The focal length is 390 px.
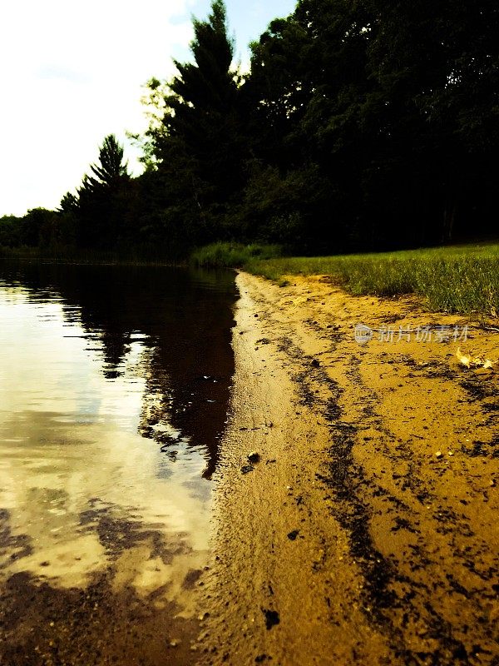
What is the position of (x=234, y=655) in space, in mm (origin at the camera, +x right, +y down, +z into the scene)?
(-41, 860, 1035)

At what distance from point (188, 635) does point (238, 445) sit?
1201 mm

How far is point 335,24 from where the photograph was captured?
21750 mm

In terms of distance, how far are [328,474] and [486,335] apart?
2.22 m

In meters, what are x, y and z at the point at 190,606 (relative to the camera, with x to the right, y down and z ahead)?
(-0.18, 0.85, 1.20)

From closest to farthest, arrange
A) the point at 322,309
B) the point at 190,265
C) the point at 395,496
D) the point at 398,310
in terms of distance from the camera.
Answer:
the point at 395,496
the point at 398,310
the point at 322,309
the point at 190,265

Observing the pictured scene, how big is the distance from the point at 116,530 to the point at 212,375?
2155mm

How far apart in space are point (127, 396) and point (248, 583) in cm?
214

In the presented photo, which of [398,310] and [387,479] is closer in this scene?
[387,479]

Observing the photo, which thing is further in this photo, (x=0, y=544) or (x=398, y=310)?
(x=398, y=310)

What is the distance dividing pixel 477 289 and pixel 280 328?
233cm

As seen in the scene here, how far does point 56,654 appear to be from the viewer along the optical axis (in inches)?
41.3

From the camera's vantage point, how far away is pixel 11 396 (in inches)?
122

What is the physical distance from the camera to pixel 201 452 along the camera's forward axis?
2248 millimetres

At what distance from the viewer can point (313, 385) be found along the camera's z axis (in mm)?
2984

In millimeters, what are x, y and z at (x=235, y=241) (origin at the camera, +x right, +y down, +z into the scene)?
(-995, -6666, 28125)

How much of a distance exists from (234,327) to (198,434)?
11.2ft

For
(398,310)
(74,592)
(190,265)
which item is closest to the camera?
(74,592)

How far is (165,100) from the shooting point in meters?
34.9

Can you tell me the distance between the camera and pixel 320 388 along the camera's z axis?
114 inches

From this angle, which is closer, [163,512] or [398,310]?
[163,512]

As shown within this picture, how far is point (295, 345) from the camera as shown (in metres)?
4.23

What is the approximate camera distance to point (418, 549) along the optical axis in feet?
4.32
